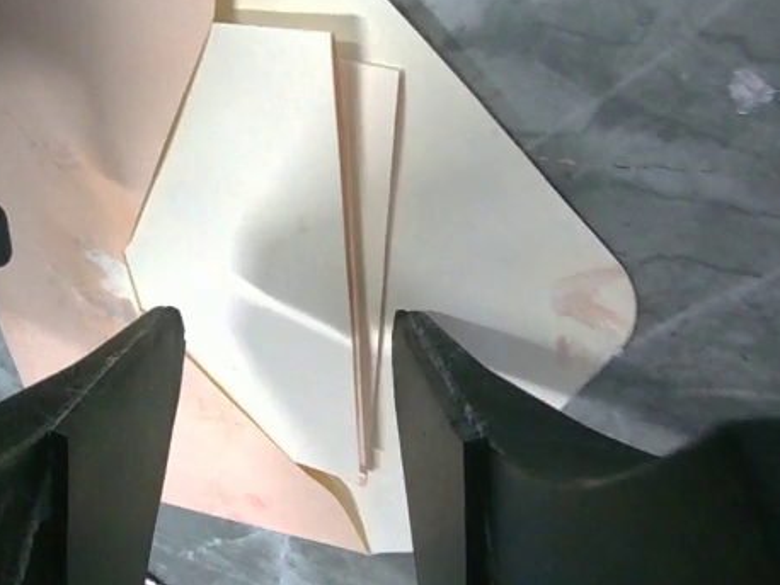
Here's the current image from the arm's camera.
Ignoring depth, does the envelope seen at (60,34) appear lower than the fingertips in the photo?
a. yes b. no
b. no
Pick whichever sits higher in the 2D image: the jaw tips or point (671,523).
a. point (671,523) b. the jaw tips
b. the jaw tips
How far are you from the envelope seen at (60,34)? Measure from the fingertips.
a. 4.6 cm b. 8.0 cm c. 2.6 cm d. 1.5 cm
b. 8.0 cm
